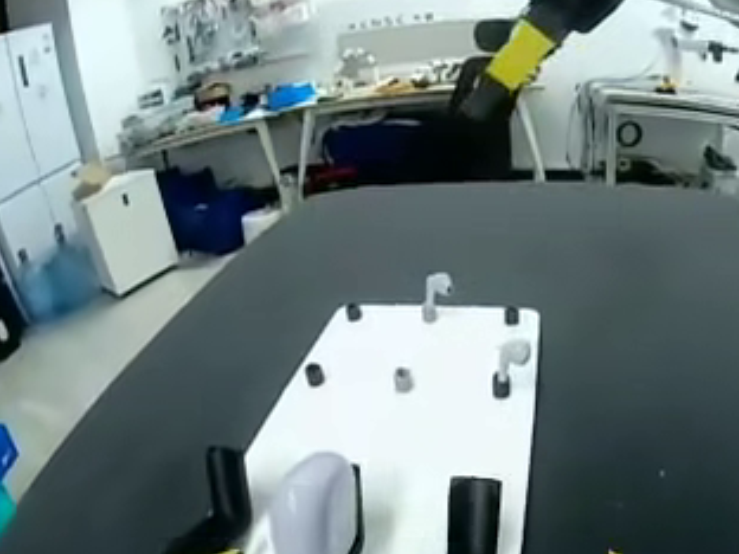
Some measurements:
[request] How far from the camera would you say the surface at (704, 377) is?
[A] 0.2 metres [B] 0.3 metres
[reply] B
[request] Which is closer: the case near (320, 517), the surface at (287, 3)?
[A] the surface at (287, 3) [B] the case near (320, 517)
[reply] B
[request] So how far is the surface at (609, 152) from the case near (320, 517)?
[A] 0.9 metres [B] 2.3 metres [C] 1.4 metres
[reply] B
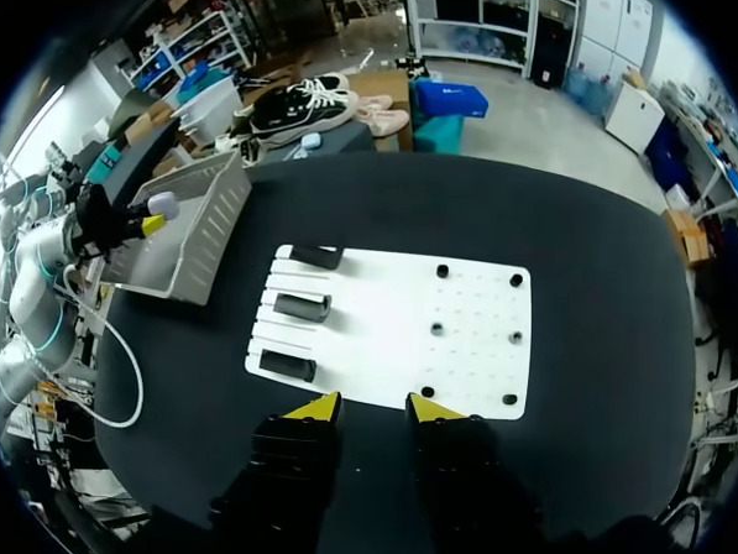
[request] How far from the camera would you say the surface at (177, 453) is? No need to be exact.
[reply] 0.2 metres
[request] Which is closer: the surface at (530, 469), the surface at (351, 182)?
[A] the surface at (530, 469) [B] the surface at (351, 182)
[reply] A
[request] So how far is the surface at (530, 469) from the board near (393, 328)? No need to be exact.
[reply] 0.2 metres
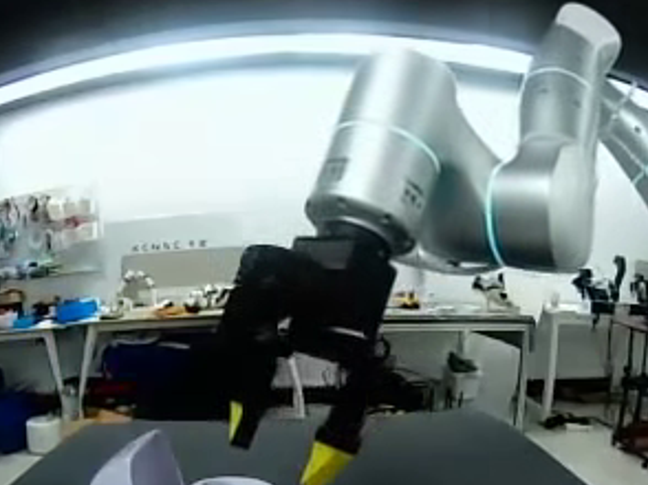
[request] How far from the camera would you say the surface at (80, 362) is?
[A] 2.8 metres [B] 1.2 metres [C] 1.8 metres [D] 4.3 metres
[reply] A
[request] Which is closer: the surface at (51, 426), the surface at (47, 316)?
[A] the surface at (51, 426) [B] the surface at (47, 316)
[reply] A
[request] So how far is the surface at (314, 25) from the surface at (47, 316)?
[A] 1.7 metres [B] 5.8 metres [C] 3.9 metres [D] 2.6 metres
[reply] D
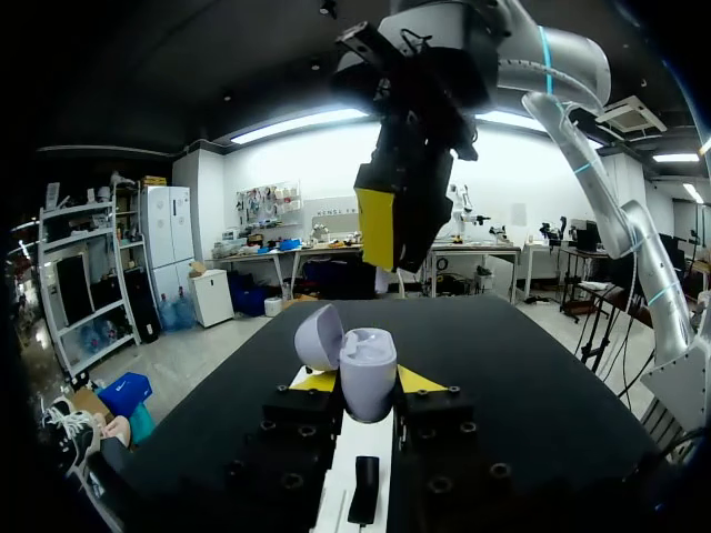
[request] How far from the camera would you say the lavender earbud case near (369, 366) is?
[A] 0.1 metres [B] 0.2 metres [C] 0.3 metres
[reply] A
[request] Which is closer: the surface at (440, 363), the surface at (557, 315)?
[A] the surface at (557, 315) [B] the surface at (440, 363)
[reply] B
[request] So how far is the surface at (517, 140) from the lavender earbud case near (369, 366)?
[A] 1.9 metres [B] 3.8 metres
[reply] B
